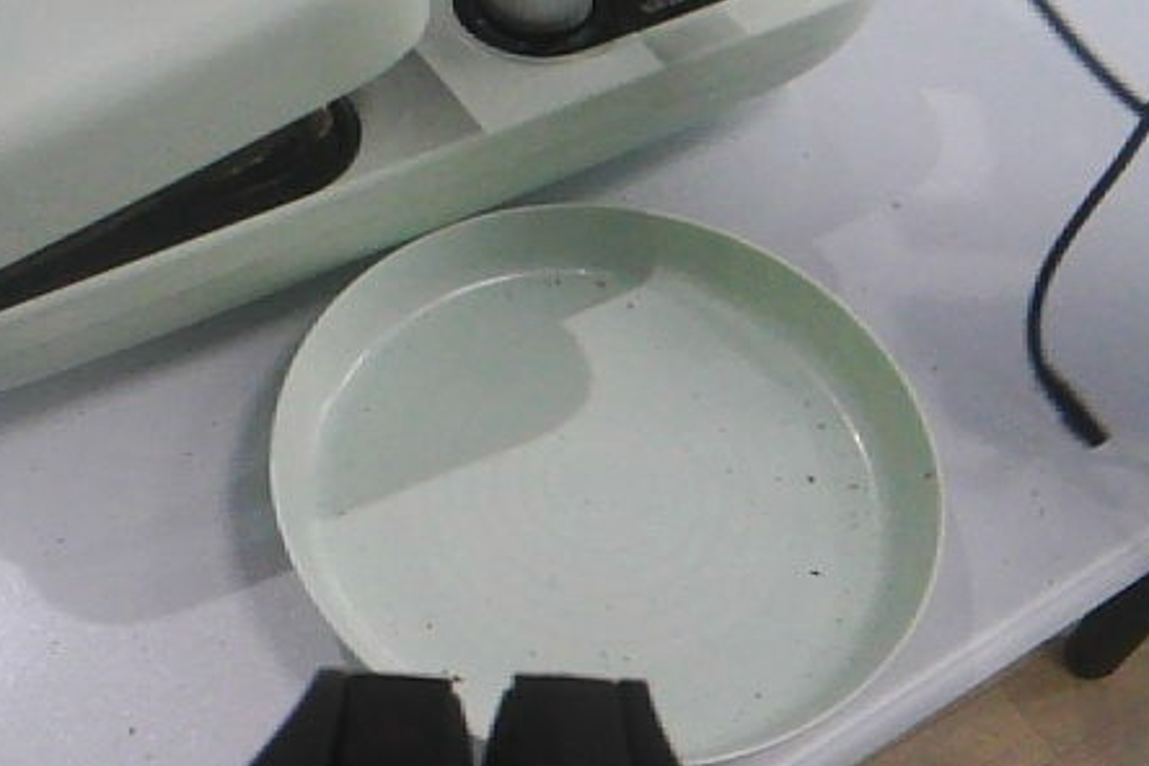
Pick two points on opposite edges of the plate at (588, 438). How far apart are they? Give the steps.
Physical span ≈ 18.3 cm
Opposite edges: (273, 433), (939, 524)
Span in the image = √((939 − 273)² + (524 − 433)²) = 672 px
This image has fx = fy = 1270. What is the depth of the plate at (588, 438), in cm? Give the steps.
Distance = focal length × physical span / span in the image = 1270 × 18.3 / 672 = 34.6 cm
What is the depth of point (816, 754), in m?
0.325
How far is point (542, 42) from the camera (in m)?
0.377
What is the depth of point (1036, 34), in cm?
48.7
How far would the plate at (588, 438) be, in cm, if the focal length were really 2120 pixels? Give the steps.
Distance = focal length × physical span / span in the image = 2120 × 18.3 / 672 = 57.7 cm
